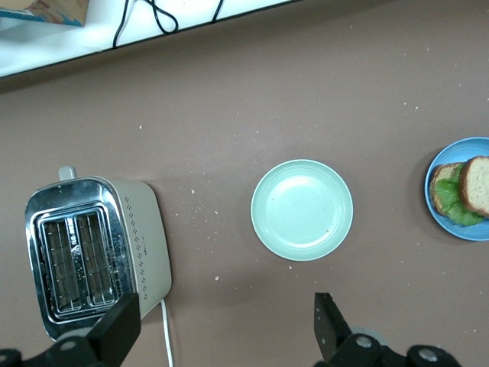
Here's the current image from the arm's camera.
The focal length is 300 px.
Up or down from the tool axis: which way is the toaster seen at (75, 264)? down
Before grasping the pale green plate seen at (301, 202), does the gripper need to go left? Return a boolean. false
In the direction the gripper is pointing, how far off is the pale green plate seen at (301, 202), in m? approx. 0.431 metres
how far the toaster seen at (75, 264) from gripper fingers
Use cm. approx. 37.0 centimetres
